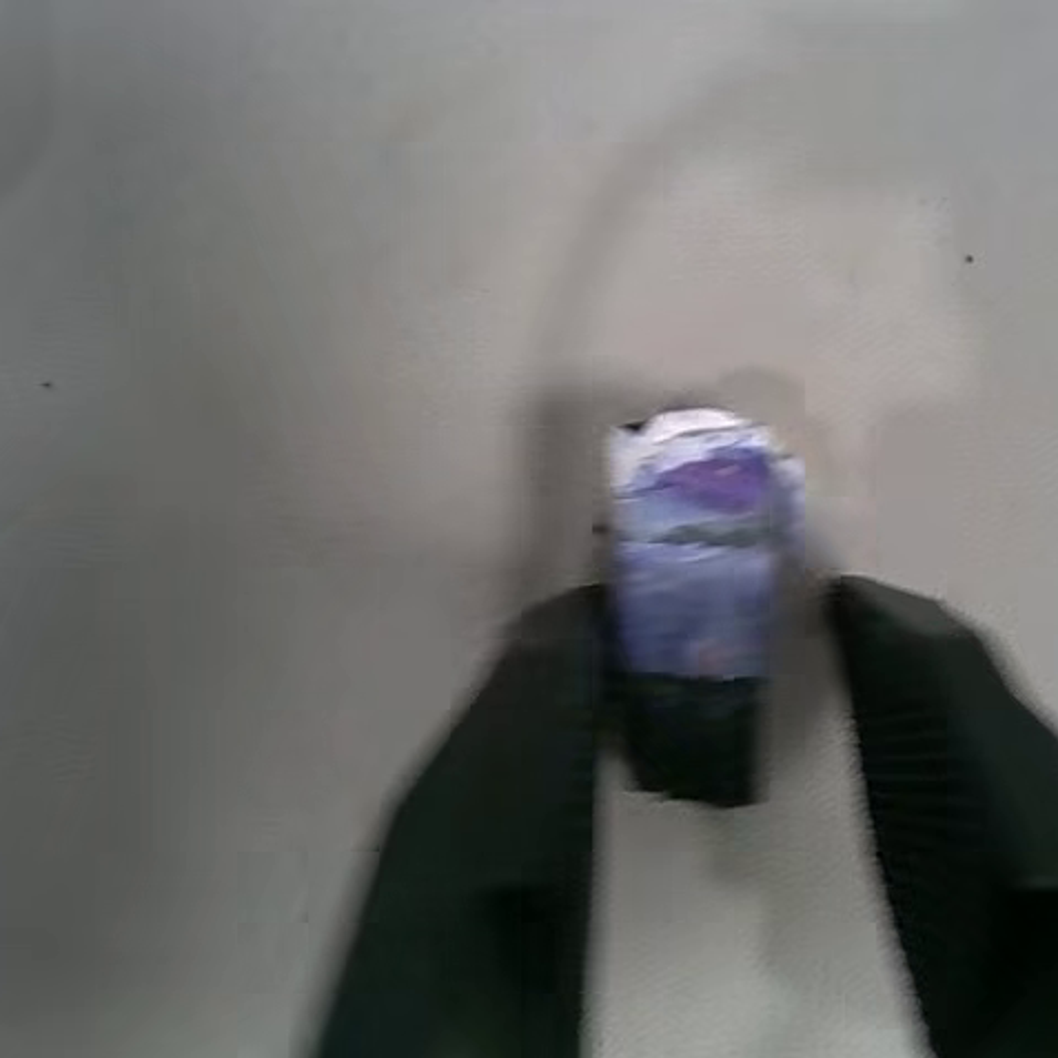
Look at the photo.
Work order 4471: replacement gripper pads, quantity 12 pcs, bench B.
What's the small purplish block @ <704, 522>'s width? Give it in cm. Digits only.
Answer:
1.7
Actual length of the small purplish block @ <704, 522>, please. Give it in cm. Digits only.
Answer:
4.1
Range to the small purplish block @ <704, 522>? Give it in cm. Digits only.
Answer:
8.9
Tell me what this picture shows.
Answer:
Two black gripper fingers reach in from the bottom of the frame on either side of a small bluish-purple and white item with a dark lower end, against a plain grey surface.
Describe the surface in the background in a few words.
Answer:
A plain, smooth light grey surface
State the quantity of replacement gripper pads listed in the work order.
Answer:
12 pcs
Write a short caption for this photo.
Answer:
A blurry view of a small purple, blue and white object between two dark gripper fingers.
